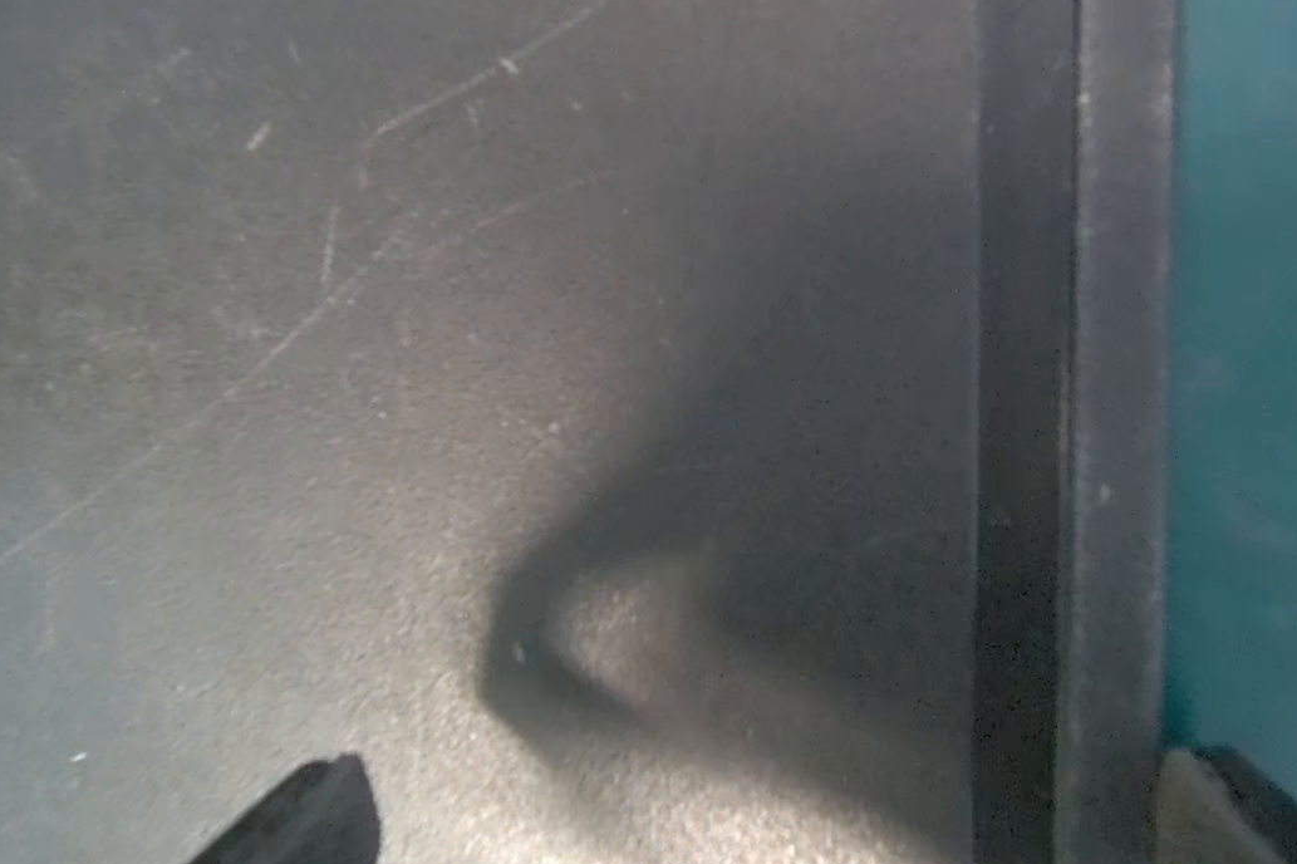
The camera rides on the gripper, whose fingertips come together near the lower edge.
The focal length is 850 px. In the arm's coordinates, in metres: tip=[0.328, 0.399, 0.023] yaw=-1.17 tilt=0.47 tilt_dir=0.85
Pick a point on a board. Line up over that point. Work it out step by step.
Board: pixel (187, 148)
Going straight down, the gripper lands at: (787, 816)
Gap right in the picture ≈ -0.082 m
Gap up in the picture ≈ 0.076 m
Picture right, in the arm's axes = (cos(yaw), sin(yaw)) = (cos(-1.17), sin(-1.17)) = (0.390, -0.921)
Picture up, in the arm's axes = (-sin(yaw), cos(yaw)) = (0.921, 0.390)
Move = gap right × picture right + gap up × picture up = -0.082 × (0.390, -0.921) + 0.076 × (0.921, 0.390) = (0.038, 0.105) m
New position = tip + move = (0.328, 0.399) + (0.038, 0.105) = (0.366, 0.504) m
Length of the move = √(0.038² + 0.105²) = 0.112 m
Already lined up (within 0.02 m)? 0.112 ≥ 0.02, so no
